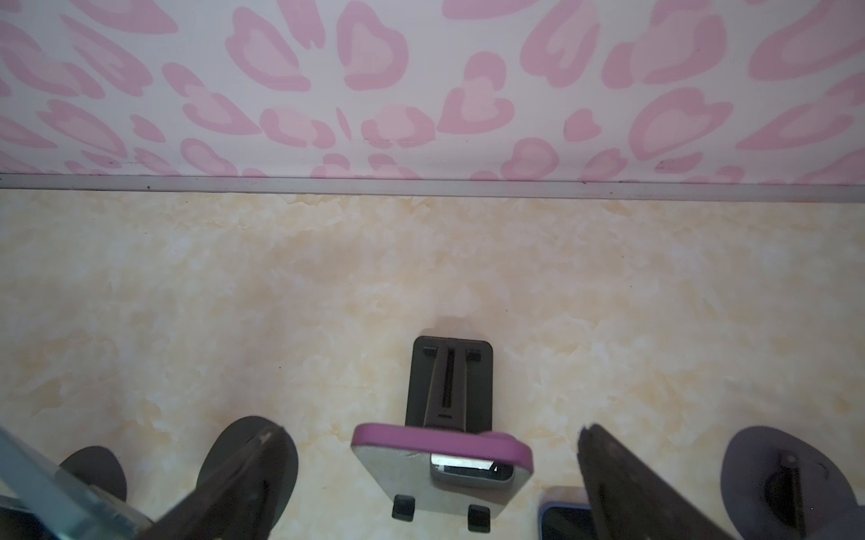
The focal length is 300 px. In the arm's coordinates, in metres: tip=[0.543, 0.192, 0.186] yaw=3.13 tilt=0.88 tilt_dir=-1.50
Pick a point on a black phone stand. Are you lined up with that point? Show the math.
Black phone stand: pixel (449, 374)
Where the gripper would land if lowered straight down: (431, 438)
Gap right in the picture ≈ 0.004 m
Gap up in the picture ≈ 0.031 m
Picture right, in the arm's axes = (cos(yaw), sin(yaw)) = (cos(3.13), sin(3.13)) = (-1.000, 0.012)
Picture up, in the arm's axes = (-sin(yaw), cos(yaw)) = (-0.012, -1.000)
Move = gap right * picture right + gap up * picture up = 0.004 * (-1.000, 0.012) + 0.031 * (-0.012, -1.000) = (-0.004, -0.031) m
Goal = tip + move = (0.543, 0.192) + (-0.004, -0.031) = (0.539, 0.161) m
Length of the move = sqrt((-0.004)^2 + (-0.031)^2) = 0.031 m
Lined up (within 0.02 m)? 0.031 >= 0.02, so no
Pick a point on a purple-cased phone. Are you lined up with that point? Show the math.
Purple-cased phone: pixel (402, 462)
Where the gripper would land if lowered straight down: (431, 438)
Gap right in the picture ≈ -0.014 m
Gap up in the picture ≈ -0.010 m
Picture right, in the arm's axes = (cos(yaw), sin(yaw)) = (cos(3.13), sin(3.13)) = (-1.000, 0.012)
Picture up, in the arm's axes = (-sin(yaw), cos(yaw)) = (-0.012, -1.000)
Move = gap right * picture right + gap up * picture up = -0.014 * (-1.000, 0.012) + (-0.010) * (-0.012, -1.000) = (0.014, 0.010) m
Goal = tip + move = (0.543, 0.192) + (0.014, 0.010) = (0.557, 0.202) m
Length of the move = sqrt(0.014^2 + 0.010^2) = 0.017 m
Lined up (within 0.02 m)? 0.017 < 0.02, so yes
